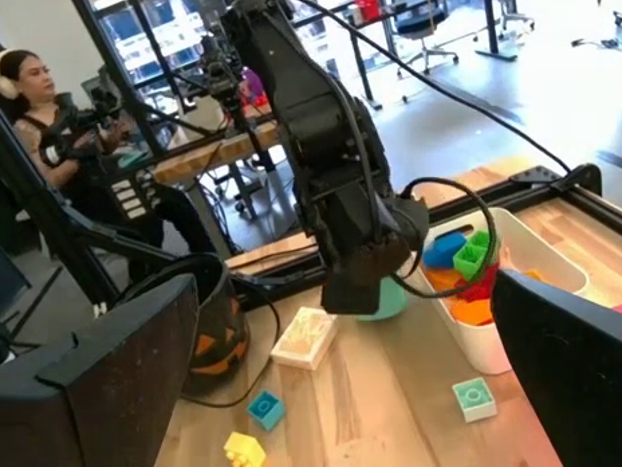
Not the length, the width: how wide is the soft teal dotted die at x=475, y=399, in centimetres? That'd be about 3.2 centimetres.
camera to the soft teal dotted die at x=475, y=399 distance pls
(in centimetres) About 43.3 centimetres from the camera.
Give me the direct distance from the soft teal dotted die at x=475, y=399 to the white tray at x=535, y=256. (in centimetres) Close to 19.4 centimetres.
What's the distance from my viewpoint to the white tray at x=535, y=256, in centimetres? 52.5 centimetres.
